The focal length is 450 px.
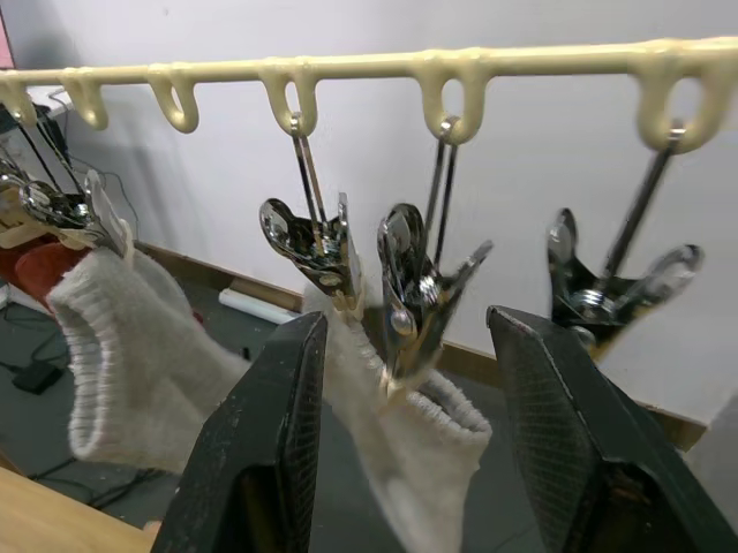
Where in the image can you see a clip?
(406, 282)

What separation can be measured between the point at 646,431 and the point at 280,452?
0.168ft

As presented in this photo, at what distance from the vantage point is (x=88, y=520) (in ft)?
0.97

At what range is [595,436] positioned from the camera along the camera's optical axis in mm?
62

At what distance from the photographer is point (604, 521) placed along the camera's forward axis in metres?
0.06

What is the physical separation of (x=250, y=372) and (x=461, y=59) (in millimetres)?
95

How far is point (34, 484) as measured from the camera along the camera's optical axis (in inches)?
12.43

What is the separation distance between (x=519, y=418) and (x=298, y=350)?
0.146ft

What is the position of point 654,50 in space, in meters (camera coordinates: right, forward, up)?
(0.062, 0.097, 0.052)

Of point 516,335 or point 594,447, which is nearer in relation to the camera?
point 594,447

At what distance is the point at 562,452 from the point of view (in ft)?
0.23

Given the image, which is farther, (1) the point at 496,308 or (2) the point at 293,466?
(1) the point at 496,308

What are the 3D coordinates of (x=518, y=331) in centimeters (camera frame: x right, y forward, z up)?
(2.8, 8.7, -0.9)

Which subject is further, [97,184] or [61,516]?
[61,516]

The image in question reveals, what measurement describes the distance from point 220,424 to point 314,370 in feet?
0.07

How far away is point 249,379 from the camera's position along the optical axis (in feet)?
0.24

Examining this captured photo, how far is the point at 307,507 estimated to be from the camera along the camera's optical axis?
0.07 metres

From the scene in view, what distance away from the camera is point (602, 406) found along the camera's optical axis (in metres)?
0.07
